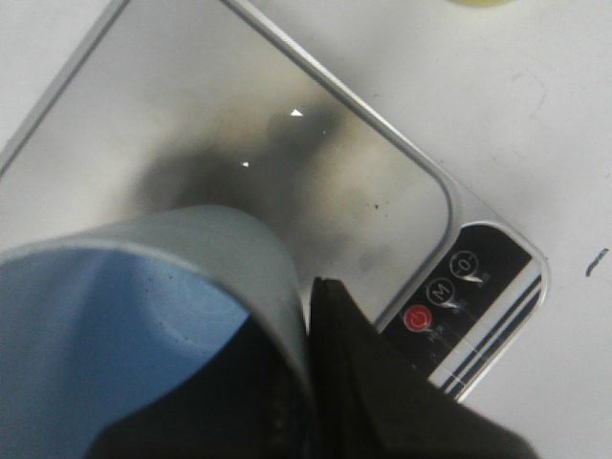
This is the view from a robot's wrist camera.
Q: does point (391, 272) exceed 300 mm in distance from the camera
Format: JSON
A: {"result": false}
Q: Report the depth value at point (194, 109). Report lengths in mm. Format: JSON
A: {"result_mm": 160}
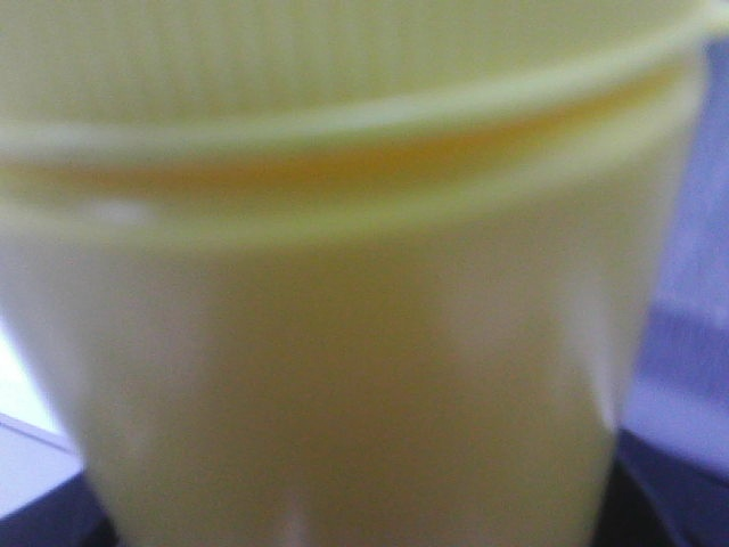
Q: does point (306, 418) exceed 60 mm in distance from the camera
Format: JSON
A: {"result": true}
Q: Report the depth value at point (52, 259). Report lengths in mm. Format: JSON
A: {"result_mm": 285}
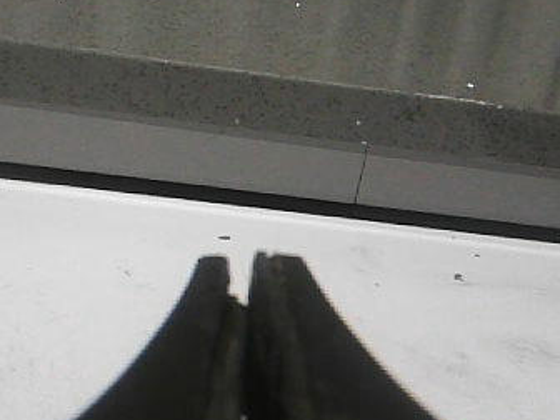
Q: does point (290, 157) exceed 400 mm in distance from the camera
Format: JSON
A: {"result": true}
Q: Report the depth value at point (285, 164). Report lengths in mm. Format: JSON
A: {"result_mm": 545}
